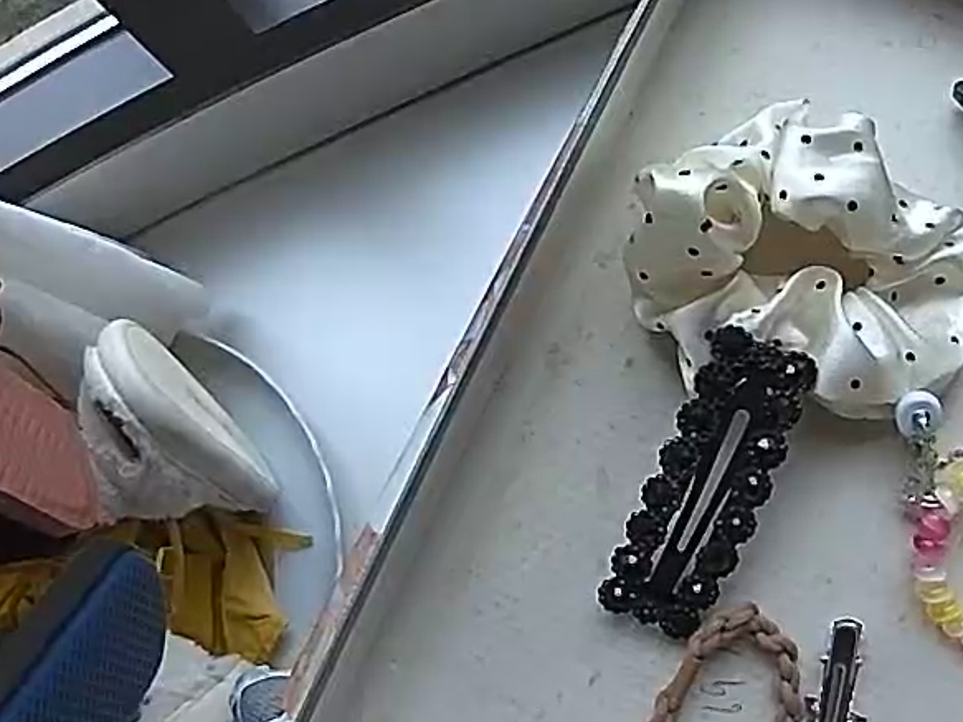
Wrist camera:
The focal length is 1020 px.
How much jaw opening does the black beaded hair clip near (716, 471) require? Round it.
Around 3 cm across.
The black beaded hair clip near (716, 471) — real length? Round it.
Around 8 cm, longest side.
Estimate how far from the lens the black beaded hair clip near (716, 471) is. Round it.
Approximately 25 cm.
